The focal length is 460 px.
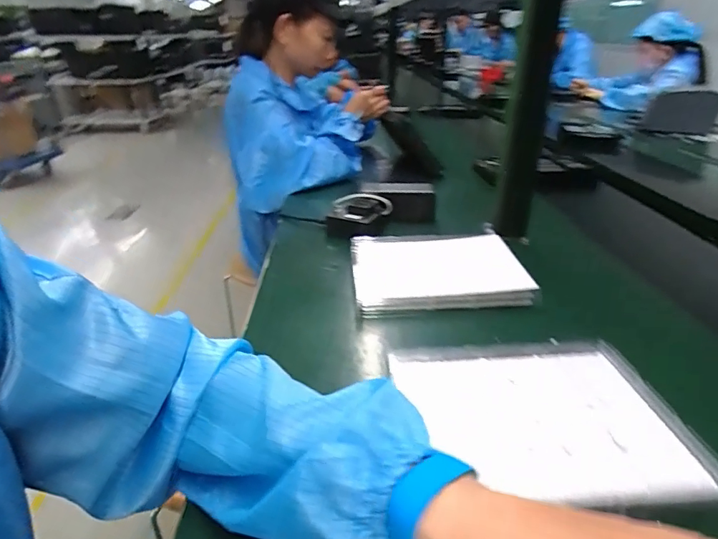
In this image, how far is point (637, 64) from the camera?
7.420ft

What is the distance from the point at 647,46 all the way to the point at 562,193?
1.636 metres

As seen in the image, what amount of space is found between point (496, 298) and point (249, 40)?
98.8cm

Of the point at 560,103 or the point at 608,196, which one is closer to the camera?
the point at 608,196

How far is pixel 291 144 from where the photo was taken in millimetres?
956

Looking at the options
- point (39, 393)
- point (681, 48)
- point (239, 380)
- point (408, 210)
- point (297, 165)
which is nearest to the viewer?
point (39, 393)

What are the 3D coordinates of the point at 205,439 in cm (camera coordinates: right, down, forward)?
(-9.8, 10.9, 29.4)

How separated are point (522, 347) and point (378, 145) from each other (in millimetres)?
941

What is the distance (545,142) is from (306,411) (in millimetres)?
1352

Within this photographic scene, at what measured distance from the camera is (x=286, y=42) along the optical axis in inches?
39.95

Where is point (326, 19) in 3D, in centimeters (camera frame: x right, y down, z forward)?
(-7.2, -54.9, 100.5)

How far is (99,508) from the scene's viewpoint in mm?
307

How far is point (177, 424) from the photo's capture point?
0.297m

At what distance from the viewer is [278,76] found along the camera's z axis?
1117 millimetres

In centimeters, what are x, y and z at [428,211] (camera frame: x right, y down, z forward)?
(11.8, -9.8, 77.5)

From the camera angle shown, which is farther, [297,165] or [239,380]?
[297,165]

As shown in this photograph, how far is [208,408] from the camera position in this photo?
302mm

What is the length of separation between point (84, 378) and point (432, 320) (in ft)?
1.209

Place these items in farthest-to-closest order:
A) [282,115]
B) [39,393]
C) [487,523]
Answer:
1. [282,115]
2. [39,393]
3. [487,523]

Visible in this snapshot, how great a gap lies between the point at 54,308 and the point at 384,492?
198 mm

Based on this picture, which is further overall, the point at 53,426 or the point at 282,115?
the point at 282,115

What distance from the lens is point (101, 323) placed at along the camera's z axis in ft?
0.897

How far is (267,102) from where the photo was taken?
1.020 m
